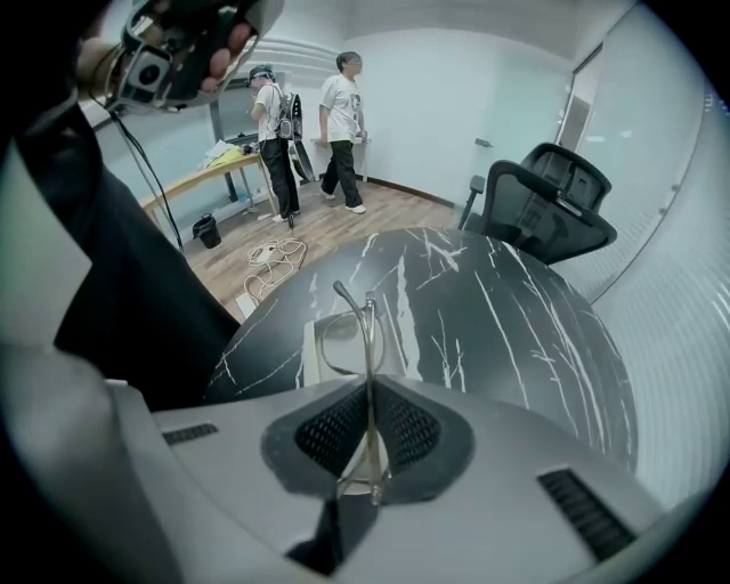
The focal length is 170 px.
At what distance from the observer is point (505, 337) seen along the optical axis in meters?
0.201

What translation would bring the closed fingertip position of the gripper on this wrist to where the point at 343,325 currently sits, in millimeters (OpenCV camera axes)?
(-22, -10, 90)

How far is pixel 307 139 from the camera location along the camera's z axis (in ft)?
6.549

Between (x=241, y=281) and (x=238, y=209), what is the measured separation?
4.437ft

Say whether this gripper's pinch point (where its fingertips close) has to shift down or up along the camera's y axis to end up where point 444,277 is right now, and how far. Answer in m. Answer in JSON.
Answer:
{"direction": "up", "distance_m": 0.072}

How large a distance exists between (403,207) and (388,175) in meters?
0.791

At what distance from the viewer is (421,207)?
2140mm

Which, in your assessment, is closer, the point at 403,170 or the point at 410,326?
the point at 410,326

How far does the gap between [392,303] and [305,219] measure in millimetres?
1809

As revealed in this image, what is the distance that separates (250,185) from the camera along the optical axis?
1.872 metres

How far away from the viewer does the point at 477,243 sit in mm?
351

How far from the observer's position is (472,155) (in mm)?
1634

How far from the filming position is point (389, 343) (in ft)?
0.628

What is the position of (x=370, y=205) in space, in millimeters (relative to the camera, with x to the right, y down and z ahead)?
(15, -1035, 2013)

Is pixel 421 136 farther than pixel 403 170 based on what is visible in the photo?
No

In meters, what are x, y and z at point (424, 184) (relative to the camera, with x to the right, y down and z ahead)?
(0.809, -1.522, 2.204)

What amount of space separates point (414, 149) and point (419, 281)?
2.629m

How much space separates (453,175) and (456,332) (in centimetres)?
254.7

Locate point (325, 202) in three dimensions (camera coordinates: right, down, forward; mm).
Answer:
(-546, -1096, 2005)

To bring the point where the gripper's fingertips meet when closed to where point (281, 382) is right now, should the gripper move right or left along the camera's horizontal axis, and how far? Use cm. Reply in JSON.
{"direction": "left", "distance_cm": 8.5}

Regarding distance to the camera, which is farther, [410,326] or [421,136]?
[421,136]

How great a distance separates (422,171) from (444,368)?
2.706 m

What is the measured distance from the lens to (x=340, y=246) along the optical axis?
1.004ft

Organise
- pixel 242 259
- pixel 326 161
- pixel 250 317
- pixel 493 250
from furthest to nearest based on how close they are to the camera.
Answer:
1. pixel 326 161
2. pixel 242 259
3. pixel 493 250
4. pixel 250 317

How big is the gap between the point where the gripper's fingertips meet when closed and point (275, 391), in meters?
0.111

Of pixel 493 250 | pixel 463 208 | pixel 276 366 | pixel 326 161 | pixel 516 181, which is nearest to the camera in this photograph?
pixel 276 366

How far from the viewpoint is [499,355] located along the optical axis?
184 millimetres
